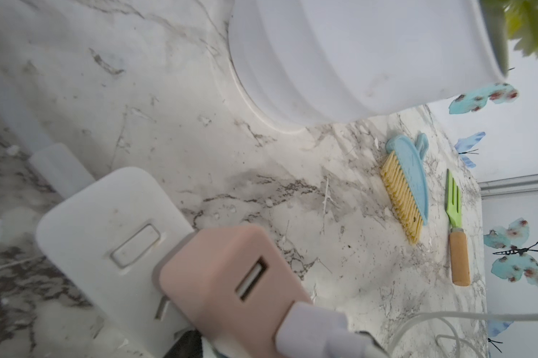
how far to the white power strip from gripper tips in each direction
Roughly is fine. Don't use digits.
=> six centimetres left, four centimetres up and one centimetre forward
